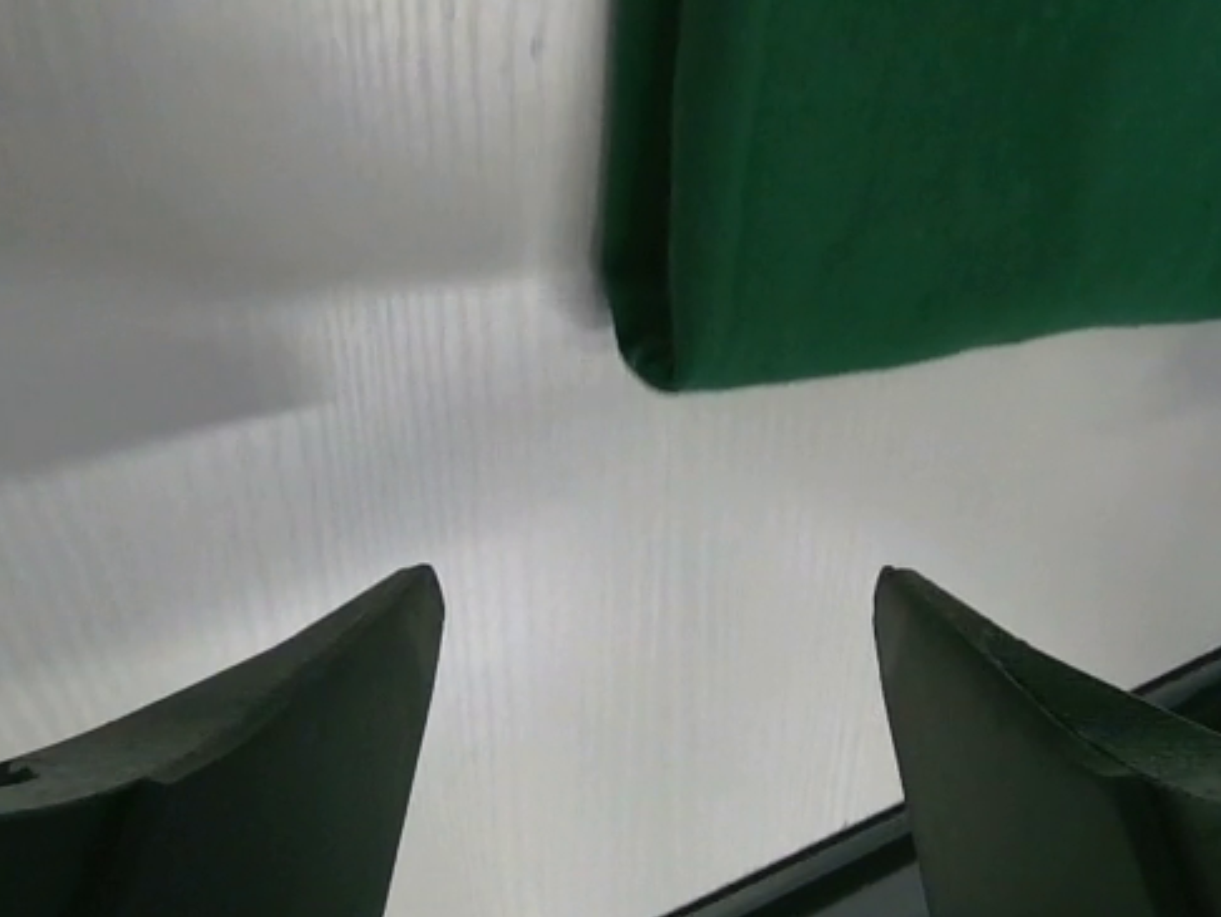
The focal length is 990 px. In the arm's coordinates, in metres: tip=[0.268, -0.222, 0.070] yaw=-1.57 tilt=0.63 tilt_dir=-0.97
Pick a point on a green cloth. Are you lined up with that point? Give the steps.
Green cloth: pixel (945, 106)
Going straight down, the gripper lands at: (504, 431)
Gap right in the picture: about 0.085 m
Gap up in the picture: about 0.056 m
Picture right, in the arm's axes = (cos(yaw), sin(yaw)) = (cos(-1.57), sin(-1.57)) = (0.001, -1.000)
Picture up, in the arm's axes = (-sin(yaw), cos(yaw)) = (1.000, 0.001)
Move = gap right * picture right + gap up * picture up = 0.085 * (0.001, -1.000) + 0.056 * (1.000, 0.001) = (0.056, -0.085) m
Goal = tip + move = (0.268, -0.222) + (0.056, -0.085) = (0.324, -0.307) m
Distance to move = sqrt(0.056^2 + (-0.085)^2) = 0.102 m
Lined up (within 0.02 m)? 0.102 >= 0.02, so no
